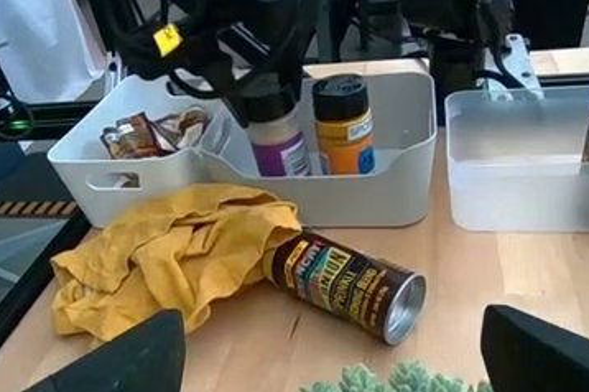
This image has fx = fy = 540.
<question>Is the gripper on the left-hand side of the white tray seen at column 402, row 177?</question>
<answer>Yes</answer>
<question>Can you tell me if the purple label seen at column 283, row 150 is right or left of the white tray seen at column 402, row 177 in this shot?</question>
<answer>Left</answer>
